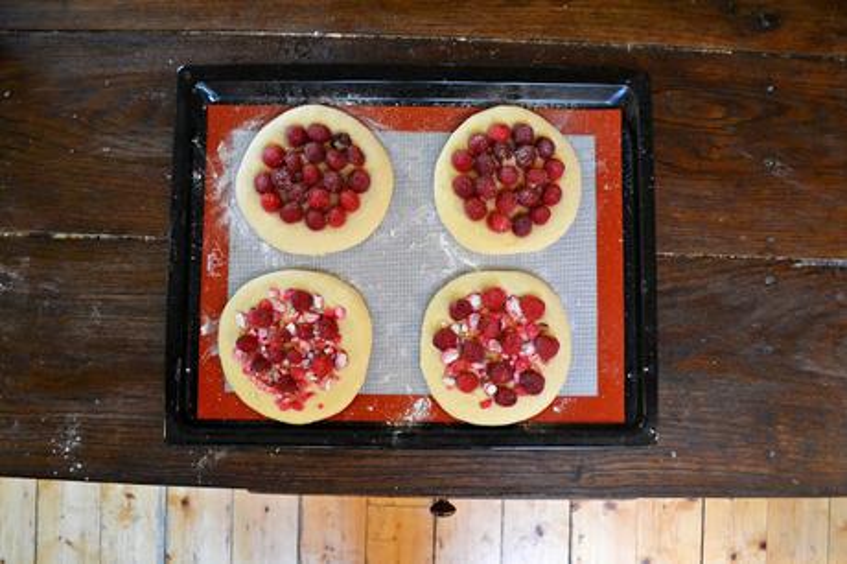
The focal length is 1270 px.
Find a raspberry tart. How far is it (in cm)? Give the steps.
Location: (313, 181)
Edges: (236, 192), (393, 172)
Span in pixels = √((393 − 236)² + (192 − 172)²) = 158 px
Physical span ≈ 15.0 cm
Depth = focal length × physical span / span in pixels = 1270 × 15.0 / 158 = 120.6 cm
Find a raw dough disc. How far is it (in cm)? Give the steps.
Location: (299, 229)
Edges: (236, 198), (393, 172)
Span in pixels = √((393 − 236)² + (198 − 172)²) = 159 px
Physical span ≈ 15.1 cm
Depth = focal length × physical span / span in pixels = 1270 × 15.1 / 159 = 120.6 cm
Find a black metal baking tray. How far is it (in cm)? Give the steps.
Location: (411, 94)
Edges: (172, 238), (654, 242)
Span in pixels = √((654 − 172)² + (242 − 238)²) = 482 px
Physical span ≈ 46.0 cm
Depth = focal length × physical span / span in pixels = 1270 × 46.0 / 482 = 121.2 cm
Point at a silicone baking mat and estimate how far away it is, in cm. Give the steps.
Location: (426, 264)
Edges: (205, 249), (621, 275)
Span in pixels = √((621 − 205)² + (275 − 249)²) = 417 px
Physical span ≈ 39.9 cm
Depth = focal length × physical span / span in pixels = 1270 × 39.9 / 417 = 121.5 cm
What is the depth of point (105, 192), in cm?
122.1
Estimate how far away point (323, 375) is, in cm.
118.9
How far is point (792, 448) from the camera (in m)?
1.222
